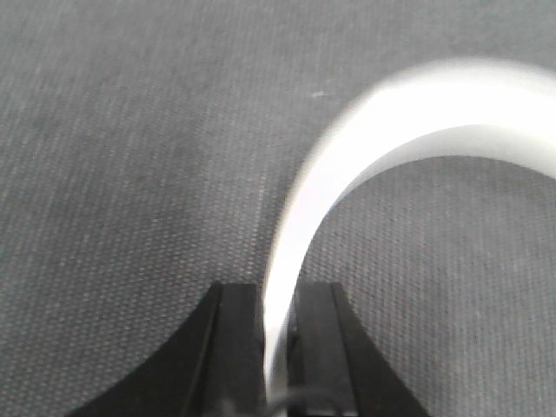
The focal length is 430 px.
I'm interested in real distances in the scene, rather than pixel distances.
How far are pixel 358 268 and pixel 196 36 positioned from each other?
108mm

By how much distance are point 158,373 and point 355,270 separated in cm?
9.7

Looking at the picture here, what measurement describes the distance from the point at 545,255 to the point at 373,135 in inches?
3.90

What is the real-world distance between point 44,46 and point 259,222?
10.6 cm

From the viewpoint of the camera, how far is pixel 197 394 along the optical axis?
0.237 ft

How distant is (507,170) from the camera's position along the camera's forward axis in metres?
0.154

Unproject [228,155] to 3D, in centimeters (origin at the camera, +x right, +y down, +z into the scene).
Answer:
(-1.6, -1.3, 16.9)

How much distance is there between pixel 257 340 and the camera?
0.292ft

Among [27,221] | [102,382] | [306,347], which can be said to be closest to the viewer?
[306,347]

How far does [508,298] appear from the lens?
0.537 feet

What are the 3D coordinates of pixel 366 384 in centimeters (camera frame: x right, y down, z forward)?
(1.8, 3.5, 7.7)

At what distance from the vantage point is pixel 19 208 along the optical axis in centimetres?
15.5

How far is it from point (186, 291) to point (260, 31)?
10.4 cm

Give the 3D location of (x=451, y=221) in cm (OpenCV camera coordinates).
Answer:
(7.2, 1.3, 17.0)

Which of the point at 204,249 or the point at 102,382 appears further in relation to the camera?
the point at 204,249

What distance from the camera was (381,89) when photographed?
0.496 feet

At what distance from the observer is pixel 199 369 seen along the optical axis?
7.7cm

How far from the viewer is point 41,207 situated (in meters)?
0.158

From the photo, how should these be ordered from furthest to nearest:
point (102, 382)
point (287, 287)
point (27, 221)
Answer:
point (27, 221) > point (102, 382) > point (287, 287)

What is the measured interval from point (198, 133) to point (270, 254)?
0.069 m

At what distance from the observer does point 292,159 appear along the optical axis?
0.479 ft

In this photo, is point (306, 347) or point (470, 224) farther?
point (470, 224)

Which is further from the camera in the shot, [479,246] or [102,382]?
[479,246]
